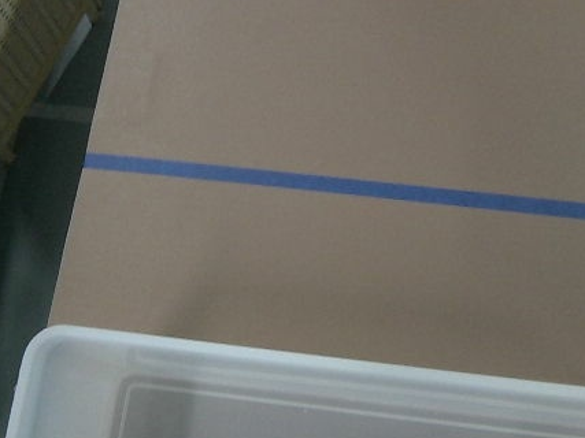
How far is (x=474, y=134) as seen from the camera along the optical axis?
386 mm

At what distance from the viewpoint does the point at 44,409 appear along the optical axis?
0.267 metres

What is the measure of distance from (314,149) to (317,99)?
0.111 ft

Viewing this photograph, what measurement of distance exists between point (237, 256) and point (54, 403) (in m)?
0.131

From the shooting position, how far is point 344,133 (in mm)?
388

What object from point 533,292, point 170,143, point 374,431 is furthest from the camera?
point 170,143

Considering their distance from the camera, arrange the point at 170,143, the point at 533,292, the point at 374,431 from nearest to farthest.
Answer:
the point at 374,431
the point at 533,292
the point at 170,143

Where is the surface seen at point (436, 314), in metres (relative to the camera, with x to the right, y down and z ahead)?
(0.080, 0.053, 0.354)

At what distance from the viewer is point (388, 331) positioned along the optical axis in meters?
0.351

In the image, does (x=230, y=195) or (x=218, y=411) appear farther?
(x=230, y=195)

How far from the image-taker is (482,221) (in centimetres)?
36.9

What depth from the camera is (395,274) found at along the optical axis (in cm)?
36.1

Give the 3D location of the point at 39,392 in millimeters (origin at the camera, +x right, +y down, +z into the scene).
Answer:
(-106, 72, 261)

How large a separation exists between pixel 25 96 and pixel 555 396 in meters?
1.233

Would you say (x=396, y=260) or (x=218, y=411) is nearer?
(x=218, y=411)

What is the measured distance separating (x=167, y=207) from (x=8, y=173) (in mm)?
1013

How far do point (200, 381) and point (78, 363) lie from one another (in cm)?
7.6

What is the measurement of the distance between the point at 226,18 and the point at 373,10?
0.308 ft

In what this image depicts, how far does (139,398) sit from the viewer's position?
0.343m

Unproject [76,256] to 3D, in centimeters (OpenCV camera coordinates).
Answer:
(-12.6, 2.2, 36.8)

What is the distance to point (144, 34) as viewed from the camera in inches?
16.25

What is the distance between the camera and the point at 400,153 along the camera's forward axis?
38.3 cm

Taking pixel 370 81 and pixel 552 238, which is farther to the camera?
pixel 370 81
